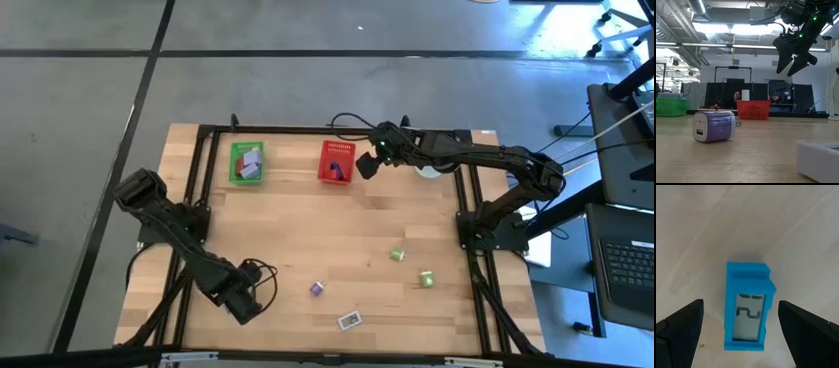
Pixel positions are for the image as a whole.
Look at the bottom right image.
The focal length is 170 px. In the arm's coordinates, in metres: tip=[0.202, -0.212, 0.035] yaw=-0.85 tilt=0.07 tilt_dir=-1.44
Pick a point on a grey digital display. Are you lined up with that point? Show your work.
Grey digital display: at (747, 307)
Where the gripper would land: (737, 297)
Offset right in the image ≈ 0.008 m
Offset up in the image ≈ -0.010 m
Image right, in the arm's axes = (cos(yaw), sin(yaw)) = (cos(-0.85), sin(-0.85)) = (0.660, -0.751)
Image up, in the arm's axes = (-sin(yaw), cos(yaw)) = (0.751, 0.660)
Move = offset right · image right + offset up · image up = 0.008 · (0.660, -0.751) + (-0.010) · (0.751, 0.660) = (-0.002, -0.013) m
New position = tip + move = (0.202, -0.212) + (-0.002, -0.013) = (0.200, -0.225) m
Length of the move = √((-0.002)² + (-0.013)²) = 0.013 m
Lined up (within 0.02 m)? 0.013 < 0.02, so yes
